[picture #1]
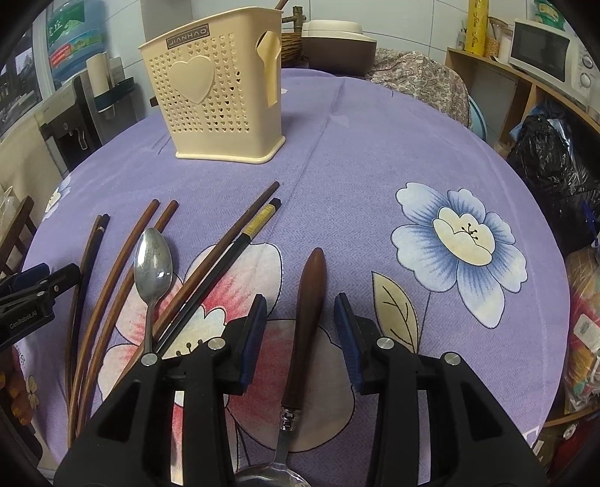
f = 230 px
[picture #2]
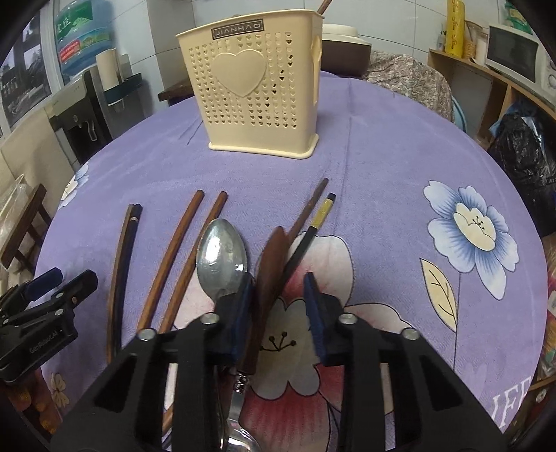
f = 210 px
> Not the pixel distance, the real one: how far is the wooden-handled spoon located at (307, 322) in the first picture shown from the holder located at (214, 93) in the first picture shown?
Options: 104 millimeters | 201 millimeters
201 millimeters
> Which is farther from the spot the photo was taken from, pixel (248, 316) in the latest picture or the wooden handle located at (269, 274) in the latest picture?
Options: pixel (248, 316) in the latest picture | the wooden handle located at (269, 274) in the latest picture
the wooden handle located at (269, 274) in the latest picture
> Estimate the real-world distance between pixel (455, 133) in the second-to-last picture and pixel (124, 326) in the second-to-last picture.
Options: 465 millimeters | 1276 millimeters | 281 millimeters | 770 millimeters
465 millimeters
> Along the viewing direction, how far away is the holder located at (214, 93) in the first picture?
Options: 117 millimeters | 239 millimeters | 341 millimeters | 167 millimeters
167 millimeters
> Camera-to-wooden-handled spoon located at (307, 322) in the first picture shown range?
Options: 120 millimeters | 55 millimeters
120 millimeters
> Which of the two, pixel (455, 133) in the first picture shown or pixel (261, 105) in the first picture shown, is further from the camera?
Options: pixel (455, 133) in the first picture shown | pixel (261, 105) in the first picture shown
pixel (455, 133) in the first picture shown
